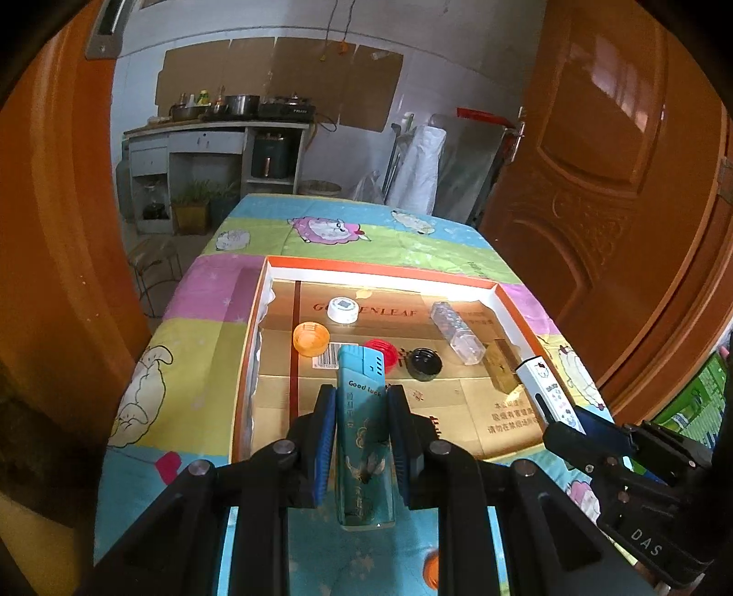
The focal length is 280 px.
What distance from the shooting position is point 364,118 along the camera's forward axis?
162.7 centimetres

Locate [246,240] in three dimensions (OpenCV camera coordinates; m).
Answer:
(-0.167, -0.114, 0.367)

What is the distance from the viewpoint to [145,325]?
211mm

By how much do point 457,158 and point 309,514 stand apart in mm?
1801

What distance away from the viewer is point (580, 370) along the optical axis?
0.311 m

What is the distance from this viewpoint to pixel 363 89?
146.9 cm

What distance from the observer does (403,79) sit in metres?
1.429

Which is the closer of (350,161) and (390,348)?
(390,348)

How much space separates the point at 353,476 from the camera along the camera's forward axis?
0.097m

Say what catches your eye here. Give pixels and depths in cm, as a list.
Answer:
- counter (216, 129): 114.1 cm

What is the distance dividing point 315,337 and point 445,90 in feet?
7.264

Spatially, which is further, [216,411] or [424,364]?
[424,364]

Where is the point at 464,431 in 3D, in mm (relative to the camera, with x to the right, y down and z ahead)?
(84, 92, 212)

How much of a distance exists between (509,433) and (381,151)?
2.061 metres

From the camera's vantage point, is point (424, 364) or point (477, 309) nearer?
point (424, 364)

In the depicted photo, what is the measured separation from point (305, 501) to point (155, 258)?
1.243 meters

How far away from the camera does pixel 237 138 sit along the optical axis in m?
1.188

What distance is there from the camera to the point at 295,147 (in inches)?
54.57
